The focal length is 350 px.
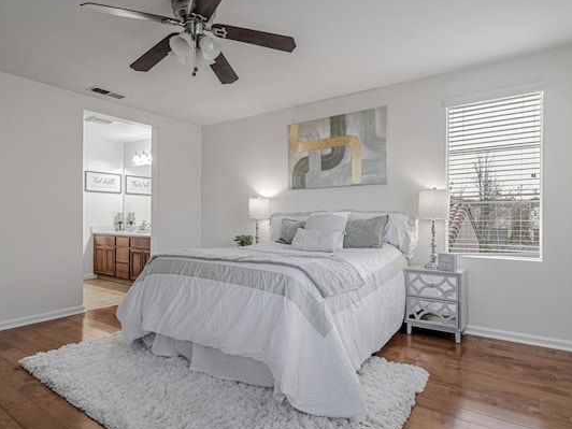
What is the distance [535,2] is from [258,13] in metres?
1.86

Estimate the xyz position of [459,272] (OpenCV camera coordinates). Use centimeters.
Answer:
(149, 50, 311)

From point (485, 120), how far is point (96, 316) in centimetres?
447

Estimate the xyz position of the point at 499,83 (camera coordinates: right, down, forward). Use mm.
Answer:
(1953, -1203, 3331)

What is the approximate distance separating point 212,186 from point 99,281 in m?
2.62

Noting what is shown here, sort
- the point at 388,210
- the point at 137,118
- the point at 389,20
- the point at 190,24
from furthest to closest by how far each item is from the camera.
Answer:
the point at 137,118 > the point at 388,210 > the point at 389,20 > the point at 190,24

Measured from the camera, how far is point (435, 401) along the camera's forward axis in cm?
209

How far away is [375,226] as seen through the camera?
346 centimetres

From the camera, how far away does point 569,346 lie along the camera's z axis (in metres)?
2.98

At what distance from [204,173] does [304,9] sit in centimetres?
346

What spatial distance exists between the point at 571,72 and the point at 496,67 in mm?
561

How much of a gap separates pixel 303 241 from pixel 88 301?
3050 mm

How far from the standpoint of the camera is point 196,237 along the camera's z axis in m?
5.47

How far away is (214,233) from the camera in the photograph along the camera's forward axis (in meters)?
5.40

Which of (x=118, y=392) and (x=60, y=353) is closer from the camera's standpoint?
(x=118, y=392)

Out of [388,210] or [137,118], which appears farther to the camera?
[137,118]

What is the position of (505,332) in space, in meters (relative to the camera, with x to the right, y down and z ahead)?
(1.97, 1.06, 3.24)

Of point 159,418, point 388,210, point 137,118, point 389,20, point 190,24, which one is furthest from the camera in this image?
point 137,118

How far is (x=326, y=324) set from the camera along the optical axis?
1.92m

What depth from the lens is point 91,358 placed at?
2561 millimetres

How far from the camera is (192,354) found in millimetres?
2406

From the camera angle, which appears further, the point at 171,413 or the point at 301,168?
the point at 301,168

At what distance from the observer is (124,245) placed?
562cm
